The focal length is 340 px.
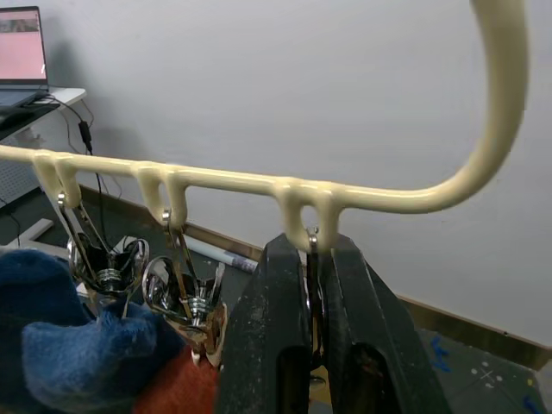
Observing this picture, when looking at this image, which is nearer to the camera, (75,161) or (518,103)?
(518,103)

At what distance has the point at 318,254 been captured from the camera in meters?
0.083

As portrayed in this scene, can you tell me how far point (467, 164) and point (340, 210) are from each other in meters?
0.027

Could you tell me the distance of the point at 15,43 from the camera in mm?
969

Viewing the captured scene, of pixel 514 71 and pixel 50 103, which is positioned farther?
pixel 50 103

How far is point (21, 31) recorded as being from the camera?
960mm

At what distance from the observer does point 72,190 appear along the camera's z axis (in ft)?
0.327

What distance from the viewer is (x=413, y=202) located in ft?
0.223

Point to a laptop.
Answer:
[22, 43]

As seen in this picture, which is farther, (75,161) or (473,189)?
(75,161)

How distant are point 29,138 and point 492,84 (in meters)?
1.121

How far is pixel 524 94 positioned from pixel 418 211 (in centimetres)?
2.8

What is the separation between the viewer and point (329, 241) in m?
0.079

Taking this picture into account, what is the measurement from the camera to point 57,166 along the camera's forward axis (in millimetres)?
95

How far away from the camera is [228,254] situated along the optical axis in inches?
46.97

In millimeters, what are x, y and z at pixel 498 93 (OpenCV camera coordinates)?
(41, -20, 61)

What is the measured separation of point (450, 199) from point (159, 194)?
0.232 feet

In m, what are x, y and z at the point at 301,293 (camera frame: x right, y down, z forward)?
(0.005, 0.018, 0.069)
